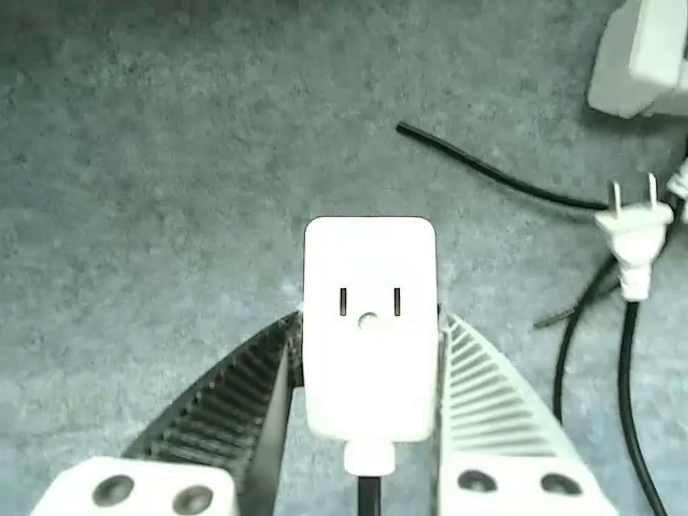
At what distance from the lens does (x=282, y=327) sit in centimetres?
12.2

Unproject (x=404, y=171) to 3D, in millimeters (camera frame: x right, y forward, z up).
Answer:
(28, 224, 40)

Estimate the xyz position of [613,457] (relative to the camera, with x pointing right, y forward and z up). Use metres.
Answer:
(0.125, 0.226, -0.093)

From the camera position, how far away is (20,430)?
0.793 ft

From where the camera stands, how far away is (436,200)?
22.4 cm

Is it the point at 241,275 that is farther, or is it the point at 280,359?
the point at 241,275

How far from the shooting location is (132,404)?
238mm

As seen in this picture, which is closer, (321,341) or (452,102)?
(321,341)

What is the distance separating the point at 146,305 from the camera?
234 mm

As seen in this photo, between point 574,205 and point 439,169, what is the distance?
6.2 centimetres

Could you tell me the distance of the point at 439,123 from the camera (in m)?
0.22

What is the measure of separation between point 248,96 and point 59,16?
0.10m

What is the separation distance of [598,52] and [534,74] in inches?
1.14

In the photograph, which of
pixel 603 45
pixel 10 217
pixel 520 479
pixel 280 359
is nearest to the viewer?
pixel 520 479

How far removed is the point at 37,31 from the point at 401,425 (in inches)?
9.67

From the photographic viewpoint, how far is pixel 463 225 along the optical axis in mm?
224

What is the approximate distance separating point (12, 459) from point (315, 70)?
0.24 meters

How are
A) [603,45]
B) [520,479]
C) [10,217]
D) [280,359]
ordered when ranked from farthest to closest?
1. [10,217]
2. [603,45]
3. [280,359]
4. [520,479]

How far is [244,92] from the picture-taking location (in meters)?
0.23

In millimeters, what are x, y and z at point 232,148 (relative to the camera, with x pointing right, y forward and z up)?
(-52, 227, 51)

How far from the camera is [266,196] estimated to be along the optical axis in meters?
0.23

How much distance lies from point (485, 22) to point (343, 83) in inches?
2.71
